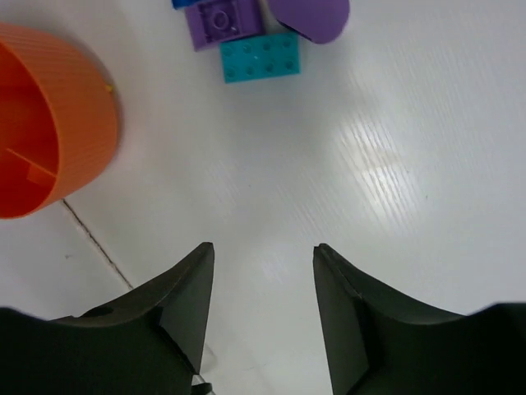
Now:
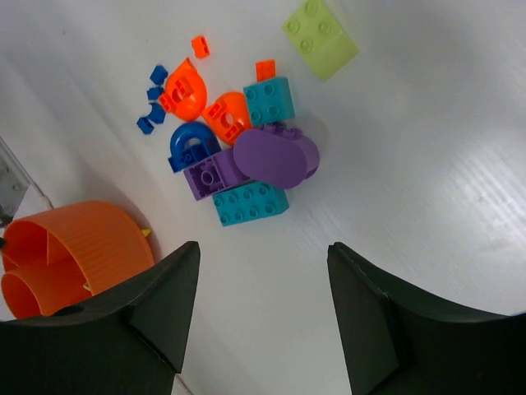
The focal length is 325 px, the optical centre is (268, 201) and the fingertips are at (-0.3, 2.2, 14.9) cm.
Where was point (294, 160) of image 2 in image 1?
[339, 8]
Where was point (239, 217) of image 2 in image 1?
[251, 72]
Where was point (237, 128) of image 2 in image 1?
out of view
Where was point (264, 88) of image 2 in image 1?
out of view
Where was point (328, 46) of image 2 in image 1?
out of view
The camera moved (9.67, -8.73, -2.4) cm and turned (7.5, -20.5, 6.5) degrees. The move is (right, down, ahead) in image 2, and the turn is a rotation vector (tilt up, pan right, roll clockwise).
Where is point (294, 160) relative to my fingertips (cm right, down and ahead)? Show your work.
In image 1: (339, 8)
Lens distortion: small
Corrected for the turn = (339, 8) rotated by (-7.5, 20.5, -6.5) degrees = (443, 26)
Shift in x = 443 - 294 = 149 px
Pixels from centre = 443 - 268 = 175 px
Depth = (focal length × move right - pixels from centre × move ahead) / shift = (325 × 9.67 - 175 × (-2.4)) / 149 = (3142.75 - (-420)) / 149 = 3562.75 / 149 = 23.9 cm
Right of the camera = (x - centre x) × depth / focal length = (294 - 268) × 23.9 / 325 = 1.9 cm
Down from the camera = (y - centre y) × depth / focal length = (160 - 201) × 23.9 / 325 = -3.0 cm
From the fingertips = (right, down, depth) - fingertips = (1.9, -3.0, 23.9) - (-0.3, 2.2, 14.9) = (2.2, -5.2, 9.0) cm
Between the fingers? no
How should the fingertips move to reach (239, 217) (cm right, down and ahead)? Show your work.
In image 1: (251, 72)
Lens distortion: small
Corrected for the turn = (251, 72) rotated by (-7.5, 20.5, -6.5) degrees = (356, 112)
Shift in x = 356 - 239 = 117 px
Pixels from centre = 356 - 268 = 88 px
Depth = (focal length × move right - pixels from centre × move ahead) / shift = (325 × 9.67 - 88 × (-2.4)) / 117 = (3142.75 - (-211.2)) / 117 = 3353.95 / 117 = 28.7 cm
Right of the camera = (x - centre x) × depth / focal length = (239 - 268) × 28.7 / 325 = -2.6 cm
Down from the camera = (y - centre y) × depth / focal length = (217 - 201) × 28.7 / 325 = 1.4 cm
From the fingertips = (right, down, depth) - fingertips = (-2.6, 1.4, 28.7) - (-0.3, 2.2, 14.9) = (-2.3, -0.8, 13.8) cm
Between the fingers? no
